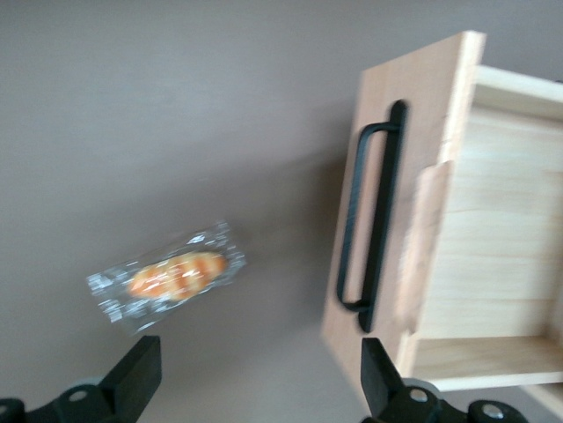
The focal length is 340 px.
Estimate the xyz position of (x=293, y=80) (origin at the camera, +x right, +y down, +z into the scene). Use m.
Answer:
(0.014, -0.195, 0.490)

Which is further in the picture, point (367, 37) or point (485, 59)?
point (485, 59)

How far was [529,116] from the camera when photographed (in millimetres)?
369

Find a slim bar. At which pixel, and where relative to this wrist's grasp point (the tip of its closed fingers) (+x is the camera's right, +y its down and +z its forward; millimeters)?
(374, 229), offset (90, -41, 131)

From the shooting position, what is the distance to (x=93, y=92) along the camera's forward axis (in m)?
0.430

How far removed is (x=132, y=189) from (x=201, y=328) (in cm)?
23.0

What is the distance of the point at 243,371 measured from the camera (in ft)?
1.814

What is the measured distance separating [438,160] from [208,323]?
0.417 m

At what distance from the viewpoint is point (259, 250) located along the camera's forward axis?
52.8cm

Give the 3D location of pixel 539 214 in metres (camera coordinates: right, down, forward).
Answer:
(0.305, -0.002, 0.404)

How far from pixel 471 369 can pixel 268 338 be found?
30.4 centimetres

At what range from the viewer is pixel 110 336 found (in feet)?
1.603

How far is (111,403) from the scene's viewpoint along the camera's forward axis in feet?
0.358

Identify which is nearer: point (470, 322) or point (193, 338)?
point (470, 322)

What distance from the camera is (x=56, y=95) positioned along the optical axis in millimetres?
421

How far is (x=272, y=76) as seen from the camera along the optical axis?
48.2cm

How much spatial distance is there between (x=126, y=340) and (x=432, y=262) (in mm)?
443

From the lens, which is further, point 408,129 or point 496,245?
point 496,245

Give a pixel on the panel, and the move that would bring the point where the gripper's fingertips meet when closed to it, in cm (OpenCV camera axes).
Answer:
(409, 176), offset (11.0, -8.3, 10.2)
